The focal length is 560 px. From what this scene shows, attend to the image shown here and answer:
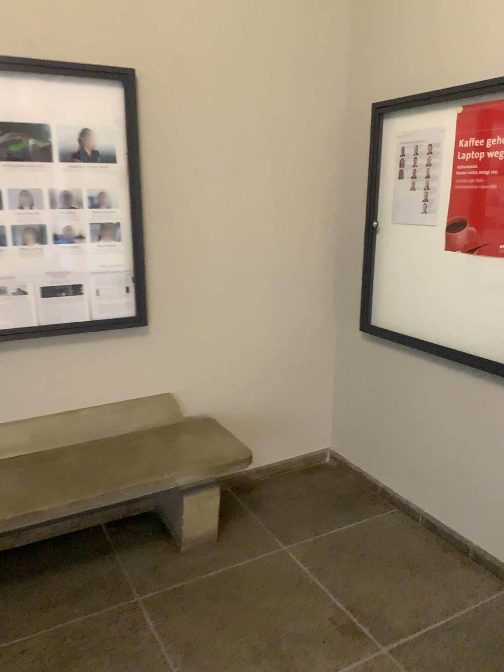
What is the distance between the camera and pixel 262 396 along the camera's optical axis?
10.3 ft

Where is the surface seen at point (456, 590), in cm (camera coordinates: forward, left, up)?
(226, -83, -106)

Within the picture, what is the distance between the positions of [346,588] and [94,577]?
41.4 inches

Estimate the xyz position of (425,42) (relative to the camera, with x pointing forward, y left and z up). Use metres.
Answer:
(2.44, -0.76, 1.25)

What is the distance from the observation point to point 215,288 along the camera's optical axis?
2859 millimetres

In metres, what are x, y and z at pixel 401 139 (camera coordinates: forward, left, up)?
(2.64, -0.71, 0.89)

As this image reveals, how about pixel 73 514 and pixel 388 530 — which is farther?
pixel 388 530

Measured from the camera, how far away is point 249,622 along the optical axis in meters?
2.12

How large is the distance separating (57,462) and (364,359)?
1647mm

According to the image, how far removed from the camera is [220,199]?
277 cm

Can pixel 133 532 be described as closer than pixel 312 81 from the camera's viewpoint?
Yes

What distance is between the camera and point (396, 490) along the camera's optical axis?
2.93 m

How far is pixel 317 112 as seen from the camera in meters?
2.91

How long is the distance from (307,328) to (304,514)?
1.00 m

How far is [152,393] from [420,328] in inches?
53.2

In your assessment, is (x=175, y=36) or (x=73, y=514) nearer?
(x=73, y=514)

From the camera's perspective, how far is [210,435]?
106 inches

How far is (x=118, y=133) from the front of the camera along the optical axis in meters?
2.47

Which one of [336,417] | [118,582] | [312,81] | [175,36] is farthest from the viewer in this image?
[336,417]

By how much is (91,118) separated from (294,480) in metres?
2.11

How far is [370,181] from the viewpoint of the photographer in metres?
2.82

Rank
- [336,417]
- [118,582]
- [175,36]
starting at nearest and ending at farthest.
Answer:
[118,582] < [175,36] < [336,417]

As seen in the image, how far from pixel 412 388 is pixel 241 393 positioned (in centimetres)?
90
